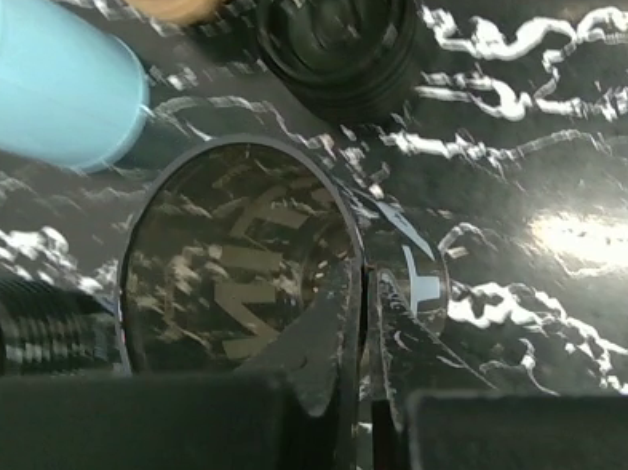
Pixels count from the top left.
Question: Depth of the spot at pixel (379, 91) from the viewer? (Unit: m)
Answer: Around 0.341 metres.

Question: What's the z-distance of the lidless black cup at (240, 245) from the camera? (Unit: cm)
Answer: Around 22.2 centimetres.

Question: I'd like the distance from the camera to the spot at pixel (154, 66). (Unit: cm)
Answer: 46.7 centimetres from the camera.

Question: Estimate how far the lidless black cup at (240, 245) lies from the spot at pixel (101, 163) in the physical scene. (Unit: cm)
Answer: Straight line: 28.9 centimetres.

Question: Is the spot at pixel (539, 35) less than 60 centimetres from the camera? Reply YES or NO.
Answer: YES

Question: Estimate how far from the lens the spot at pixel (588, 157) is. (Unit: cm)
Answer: I'd estimate 36.0 centimetres.

